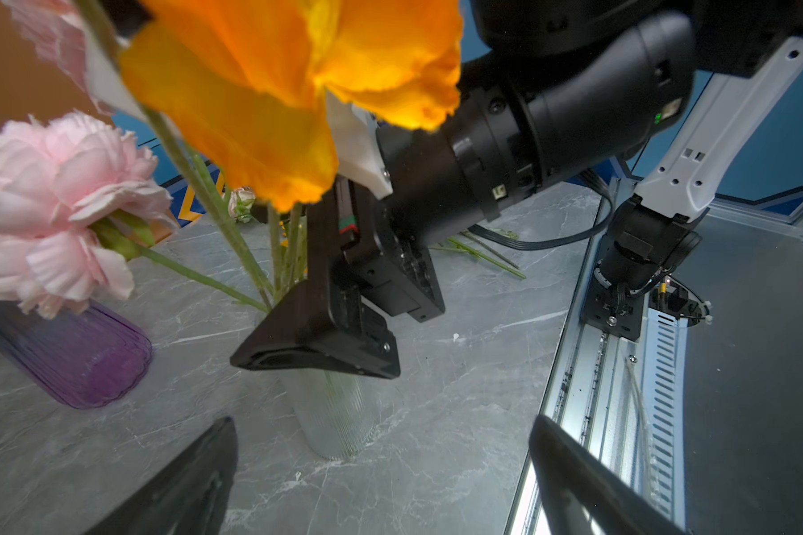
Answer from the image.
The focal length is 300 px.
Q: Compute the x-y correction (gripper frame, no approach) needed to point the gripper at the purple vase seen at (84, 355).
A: left: 349 millimeters, down: 163 millimeters
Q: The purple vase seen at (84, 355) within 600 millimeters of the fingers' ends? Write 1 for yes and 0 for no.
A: 1
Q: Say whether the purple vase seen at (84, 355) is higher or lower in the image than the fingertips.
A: higher
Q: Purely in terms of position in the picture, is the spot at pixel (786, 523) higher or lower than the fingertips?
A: lower
